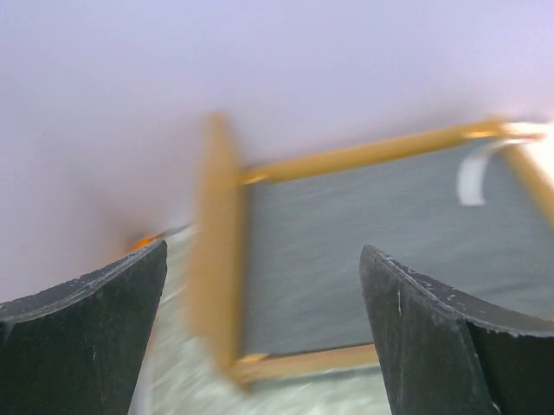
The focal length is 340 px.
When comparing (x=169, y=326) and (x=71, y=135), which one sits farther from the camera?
(x=169, y=326)

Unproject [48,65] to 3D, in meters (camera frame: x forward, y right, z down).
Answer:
(0.441, -0.300, -0.190)

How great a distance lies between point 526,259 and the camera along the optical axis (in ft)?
1.51

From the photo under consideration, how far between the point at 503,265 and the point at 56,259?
0.62 metres

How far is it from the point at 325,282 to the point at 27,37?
502mm

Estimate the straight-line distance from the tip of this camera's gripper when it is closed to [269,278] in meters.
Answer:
0.38

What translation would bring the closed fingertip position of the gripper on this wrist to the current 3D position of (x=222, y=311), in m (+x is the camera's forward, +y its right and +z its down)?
(0.307, -0.065, 0.120)

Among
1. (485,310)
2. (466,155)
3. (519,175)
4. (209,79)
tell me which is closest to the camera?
(485,310)

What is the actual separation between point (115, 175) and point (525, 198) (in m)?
0.68

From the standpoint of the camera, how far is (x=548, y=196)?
1.631 feet

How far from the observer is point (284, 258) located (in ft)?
1.75

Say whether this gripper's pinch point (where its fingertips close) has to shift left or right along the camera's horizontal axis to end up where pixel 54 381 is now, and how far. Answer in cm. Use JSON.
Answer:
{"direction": "left", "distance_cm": 4.3}

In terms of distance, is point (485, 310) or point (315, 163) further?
point (315, 163)

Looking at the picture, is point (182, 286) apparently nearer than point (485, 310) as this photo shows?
No

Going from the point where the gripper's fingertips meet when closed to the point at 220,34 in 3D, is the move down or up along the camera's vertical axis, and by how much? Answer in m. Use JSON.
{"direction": "up", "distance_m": 0.252}

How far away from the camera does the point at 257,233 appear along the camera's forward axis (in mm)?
574

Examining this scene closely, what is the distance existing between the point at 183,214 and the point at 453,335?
2.227 feet

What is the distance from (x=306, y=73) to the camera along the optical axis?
1.686 ft

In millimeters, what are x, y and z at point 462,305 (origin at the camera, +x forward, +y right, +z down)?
(81, 45, 23)

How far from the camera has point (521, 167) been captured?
21.42 inches

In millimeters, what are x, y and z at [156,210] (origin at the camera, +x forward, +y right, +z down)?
(683, -241, 2)

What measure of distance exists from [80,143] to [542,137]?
0.77 m

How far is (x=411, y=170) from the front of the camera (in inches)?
23.45

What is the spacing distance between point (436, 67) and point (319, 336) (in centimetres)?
45.7

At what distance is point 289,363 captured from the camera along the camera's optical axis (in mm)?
434

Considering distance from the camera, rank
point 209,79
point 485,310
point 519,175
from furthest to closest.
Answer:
point 519,175, point 209,79, point 485,310

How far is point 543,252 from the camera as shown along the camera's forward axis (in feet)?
1.51
